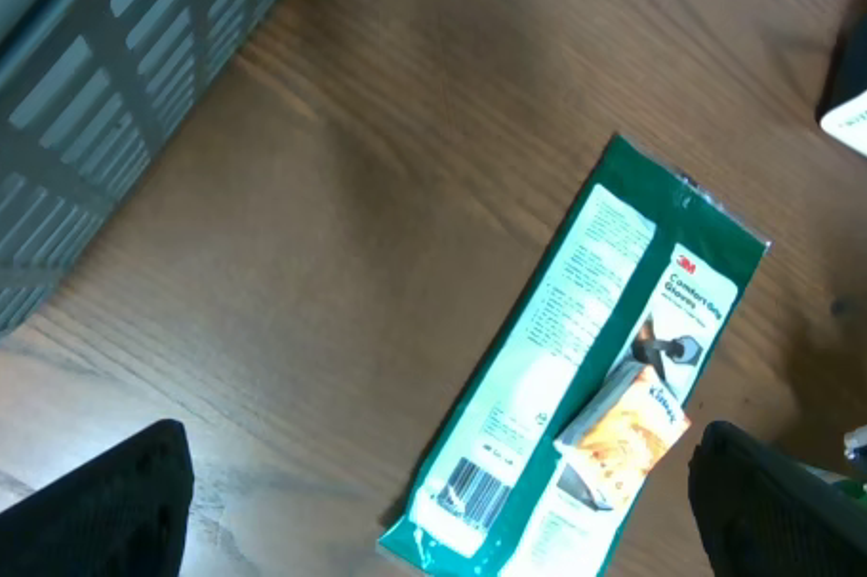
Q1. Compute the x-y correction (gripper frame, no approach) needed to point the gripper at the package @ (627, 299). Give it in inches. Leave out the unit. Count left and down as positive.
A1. [-4.7, +5.6]

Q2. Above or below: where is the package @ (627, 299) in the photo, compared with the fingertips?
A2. above

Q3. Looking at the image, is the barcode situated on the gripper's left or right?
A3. right

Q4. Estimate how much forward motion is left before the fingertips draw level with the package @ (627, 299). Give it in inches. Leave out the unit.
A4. 10.8

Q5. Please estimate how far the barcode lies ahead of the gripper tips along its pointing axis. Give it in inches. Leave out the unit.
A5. 7.3

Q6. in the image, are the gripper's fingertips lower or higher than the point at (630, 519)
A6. higher

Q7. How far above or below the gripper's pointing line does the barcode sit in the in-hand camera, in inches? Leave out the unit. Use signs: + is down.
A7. +8.8

